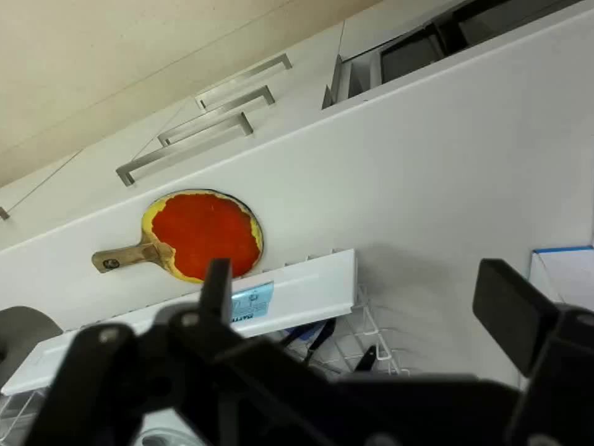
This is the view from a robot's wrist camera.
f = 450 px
please estimate depth for pixel <221, 267>
Measure in cm. A rough figure will do. Number only.
15

depth from camera for pixel <378, 29>
Measure in cm. A rough figure will do. Number only.
104

What's the z-distance of pixel <238, 202> from the camera in cm? A rough figure will do. Number only.
58

What's the range from the camera to pixel <286, 147> in cm? A rough figure will do. Number only.
53

For this image, determine the depth of pixel <364, 210>. Measure in cm. A rough figure will do. Number only.
57

